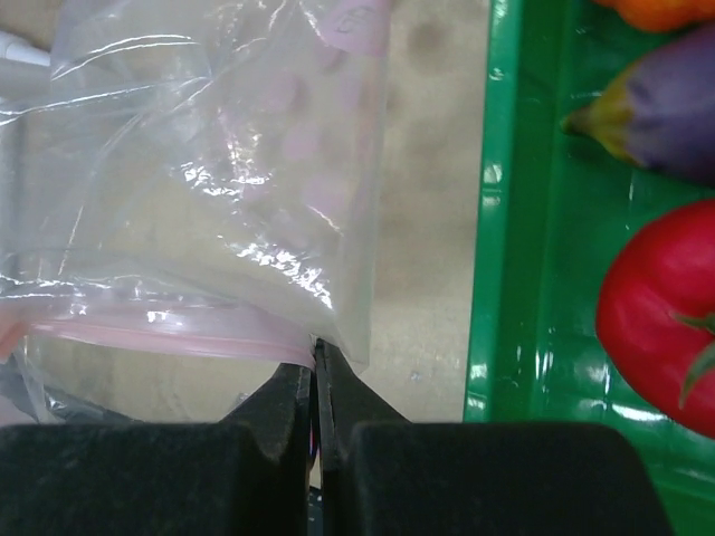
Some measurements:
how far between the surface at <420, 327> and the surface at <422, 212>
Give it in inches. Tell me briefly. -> I'd say 2.6 in.
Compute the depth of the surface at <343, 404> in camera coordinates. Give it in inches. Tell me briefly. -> 3.8 in.
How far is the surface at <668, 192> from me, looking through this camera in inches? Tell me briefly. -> Close to 8.2 in.
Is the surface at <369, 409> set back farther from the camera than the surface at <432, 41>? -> Nope.
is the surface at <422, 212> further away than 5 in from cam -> Yep.
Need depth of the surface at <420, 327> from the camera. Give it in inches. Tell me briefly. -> Maybe 11.1 in.
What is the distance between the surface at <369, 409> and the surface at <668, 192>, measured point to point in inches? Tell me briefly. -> Around 7.1 in.
